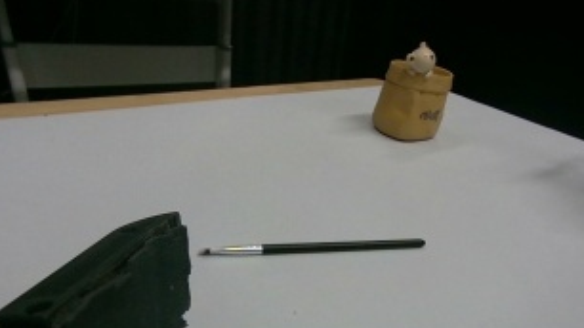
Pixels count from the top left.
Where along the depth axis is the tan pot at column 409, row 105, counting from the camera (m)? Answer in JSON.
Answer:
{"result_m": 0.461}
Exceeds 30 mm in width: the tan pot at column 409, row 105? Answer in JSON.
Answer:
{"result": true}
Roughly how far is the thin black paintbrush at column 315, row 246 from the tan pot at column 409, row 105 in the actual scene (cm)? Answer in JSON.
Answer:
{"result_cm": 25.6}
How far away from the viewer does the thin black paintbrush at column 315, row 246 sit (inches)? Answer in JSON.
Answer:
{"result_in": 10.5}
